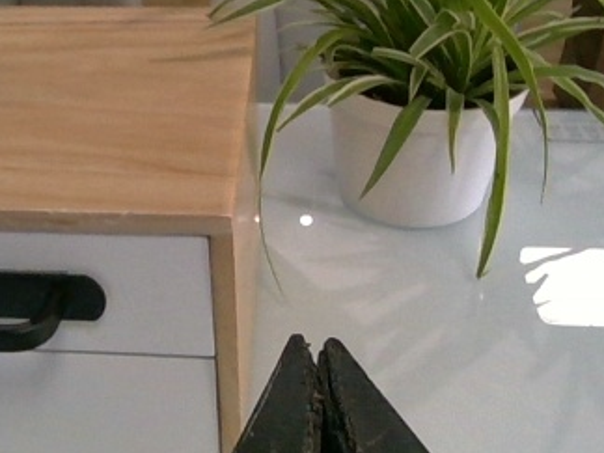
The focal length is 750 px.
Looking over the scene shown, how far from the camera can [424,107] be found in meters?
0.569

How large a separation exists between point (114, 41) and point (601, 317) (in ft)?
1.423

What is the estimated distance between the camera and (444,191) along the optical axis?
64.9 cm

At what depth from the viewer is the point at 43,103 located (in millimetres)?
424

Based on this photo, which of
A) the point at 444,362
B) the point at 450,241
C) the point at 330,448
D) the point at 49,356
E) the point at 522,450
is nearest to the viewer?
the point at 330,448

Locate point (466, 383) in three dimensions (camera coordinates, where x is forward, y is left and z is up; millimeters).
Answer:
(549, -118, -113)

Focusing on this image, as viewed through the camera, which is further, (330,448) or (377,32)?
(377,32)

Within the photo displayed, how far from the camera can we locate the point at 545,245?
27.04 inches

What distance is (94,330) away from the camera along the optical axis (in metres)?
0.380

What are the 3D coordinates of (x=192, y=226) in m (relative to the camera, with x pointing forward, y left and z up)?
(0.341, 0.051, 0.000)

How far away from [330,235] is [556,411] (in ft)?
0.807

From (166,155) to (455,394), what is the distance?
287 mm

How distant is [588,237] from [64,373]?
0.500 m

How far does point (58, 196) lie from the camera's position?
0.347 meters

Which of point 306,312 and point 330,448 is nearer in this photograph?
point 330,448

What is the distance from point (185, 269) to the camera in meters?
0.356

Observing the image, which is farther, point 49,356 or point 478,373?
point 478,373

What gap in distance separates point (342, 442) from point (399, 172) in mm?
564

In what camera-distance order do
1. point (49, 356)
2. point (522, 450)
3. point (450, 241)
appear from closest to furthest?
point (49, 356)
point (522, 450)
point (450, 241)

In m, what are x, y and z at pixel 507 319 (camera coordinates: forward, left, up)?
(0.604, -0.163, -0.074)

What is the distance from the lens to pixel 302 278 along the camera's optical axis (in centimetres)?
63.5

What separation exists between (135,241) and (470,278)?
373 mm

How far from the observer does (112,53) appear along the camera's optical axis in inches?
19.20
